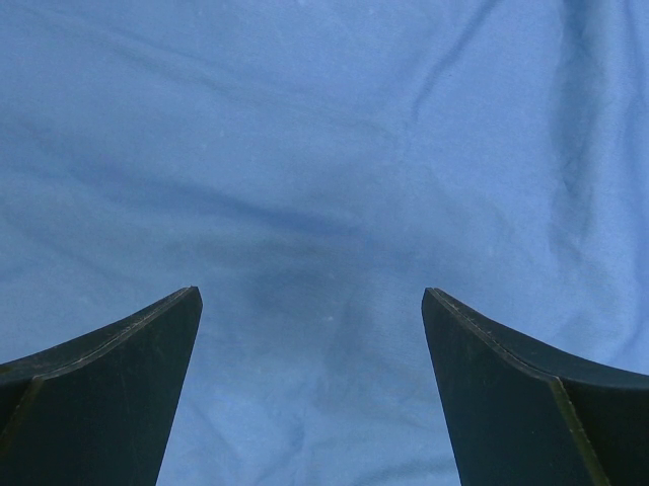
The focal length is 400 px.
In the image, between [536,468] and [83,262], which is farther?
[83,262]

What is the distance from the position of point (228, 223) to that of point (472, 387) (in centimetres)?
15.8

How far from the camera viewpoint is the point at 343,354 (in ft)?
0.744

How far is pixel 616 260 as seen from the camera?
0.215m

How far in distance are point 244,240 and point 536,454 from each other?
0.578 ft

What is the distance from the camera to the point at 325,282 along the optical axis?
0.222 metres

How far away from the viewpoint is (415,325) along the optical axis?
22.3 cm

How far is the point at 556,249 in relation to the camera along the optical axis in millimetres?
215

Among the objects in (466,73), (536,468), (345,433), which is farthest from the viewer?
(345,433)

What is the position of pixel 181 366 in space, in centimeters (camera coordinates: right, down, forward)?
(-4.8, 3.9, 13.1)

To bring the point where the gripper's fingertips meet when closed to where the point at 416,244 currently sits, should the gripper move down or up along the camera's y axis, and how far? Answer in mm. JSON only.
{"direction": "up", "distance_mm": 21}

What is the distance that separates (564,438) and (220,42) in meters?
0.221

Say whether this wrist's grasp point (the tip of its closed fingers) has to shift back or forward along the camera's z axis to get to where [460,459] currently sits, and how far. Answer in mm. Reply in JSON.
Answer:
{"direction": "back", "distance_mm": 39}

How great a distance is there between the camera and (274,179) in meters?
0.216

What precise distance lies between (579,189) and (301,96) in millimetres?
156

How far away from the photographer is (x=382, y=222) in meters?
0.217

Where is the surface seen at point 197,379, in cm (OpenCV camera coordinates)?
(-7.6, 7.7, 23.1)

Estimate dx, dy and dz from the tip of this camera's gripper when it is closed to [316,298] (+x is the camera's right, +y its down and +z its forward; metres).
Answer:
(0.001, 0.010, 0.074)

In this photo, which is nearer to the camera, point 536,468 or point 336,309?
point 536,468

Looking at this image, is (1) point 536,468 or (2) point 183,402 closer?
(1) point 536,468

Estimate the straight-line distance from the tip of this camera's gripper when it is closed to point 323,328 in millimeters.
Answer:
81

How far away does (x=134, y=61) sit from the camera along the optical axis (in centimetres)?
20.9

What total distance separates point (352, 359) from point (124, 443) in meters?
0.148

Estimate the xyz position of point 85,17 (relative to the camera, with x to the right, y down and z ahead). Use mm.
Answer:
(-127, -122, 207)

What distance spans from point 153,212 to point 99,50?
0.090 m

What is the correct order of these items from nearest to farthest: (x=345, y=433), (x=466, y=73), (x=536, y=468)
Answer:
(x=536, y=468) < (x=466, y=73) < (x=345, y=433)

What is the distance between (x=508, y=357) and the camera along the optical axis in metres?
0.082
